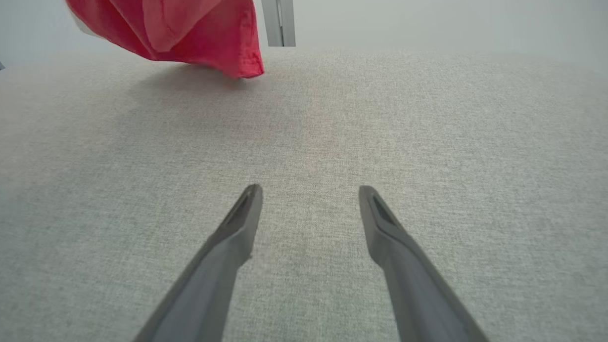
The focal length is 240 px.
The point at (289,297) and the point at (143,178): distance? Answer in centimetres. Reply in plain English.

The point at (289,297) and the point at (143,178) sit about 13.6 centimetres from each other.

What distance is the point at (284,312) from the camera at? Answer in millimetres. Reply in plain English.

The camera is separated from the point at (284,312) by 119 millimetres.

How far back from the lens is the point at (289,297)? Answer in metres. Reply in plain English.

Looking through the camera, the point at (289,297) is about 0.123 metres away.

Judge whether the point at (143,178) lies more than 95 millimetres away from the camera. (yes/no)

Yes.

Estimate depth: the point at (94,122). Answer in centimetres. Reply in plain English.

From the lens, the point at (94,122) is about 23.1 centimetres away.

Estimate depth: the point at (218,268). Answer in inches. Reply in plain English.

The camera is separated from the point at (218,268) by 2.6 inches.

